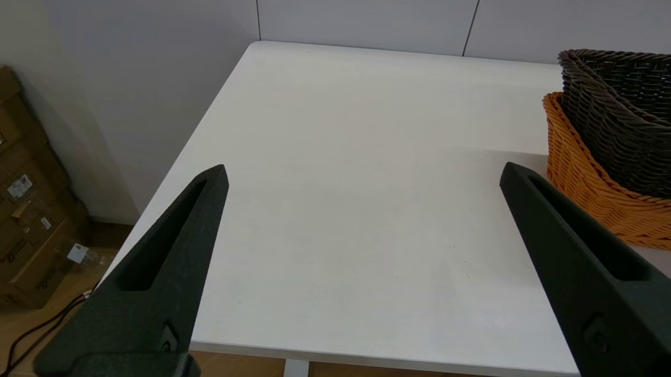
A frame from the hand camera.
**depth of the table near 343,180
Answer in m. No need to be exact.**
0.42

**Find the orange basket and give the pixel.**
602,191

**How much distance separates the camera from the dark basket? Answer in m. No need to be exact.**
0.29

